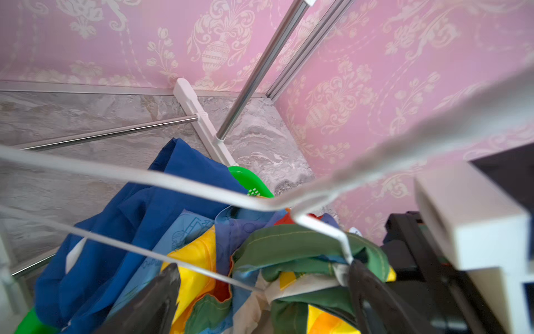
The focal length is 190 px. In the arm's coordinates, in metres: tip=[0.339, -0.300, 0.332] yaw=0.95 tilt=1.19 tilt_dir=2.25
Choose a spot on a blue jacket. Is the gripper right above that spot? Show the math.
Blue jacket: pixel (130, 208)
Going straight down, the gripper lands at: (196, 288)
Gap right in the image ≈ -0.075 m
Gap up in the image ≈ 0.073 m
Image right, in the arm's axes = (cos(yaw), sin(yaw)) = (cos(0.95), sin(0.95)) = (0.582, 0.813)
Image up, in the arm's axes = (-sin(yaw), cos(yaw)) = (-0.813, 0.582)
Move = gap right × image right + gap up × image up = -0.075 × (0.582, 0.813) + 0.073 × (-0.813, 0.582) = (-0.103, -0.018) m
New position = tip + move = (0.339, -0.300) + (-0.103, -0.018) = (0.236, -0.318) m
Distance to move = √((-0.103)² + (-0.018)²) = 0.105 m
Lined up (within 0.02 m)? 0.105 ≥ 0.02, so no
